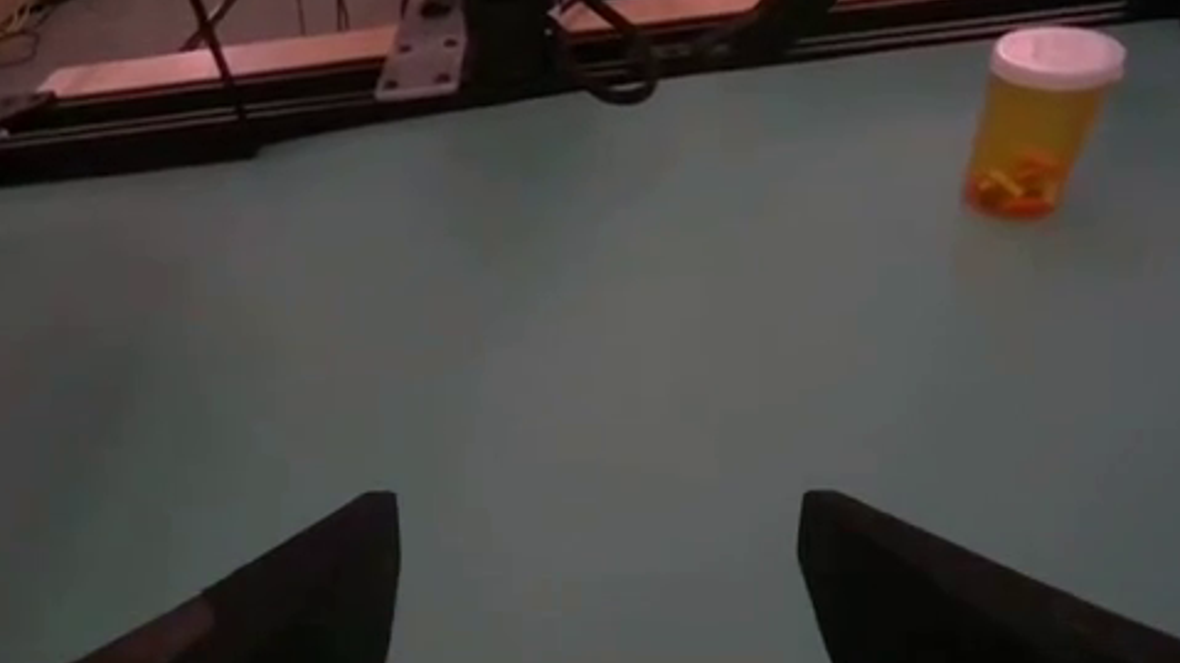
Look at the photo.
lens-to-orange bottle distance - 315 millimeters
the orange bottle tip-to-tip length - 74 millimeters
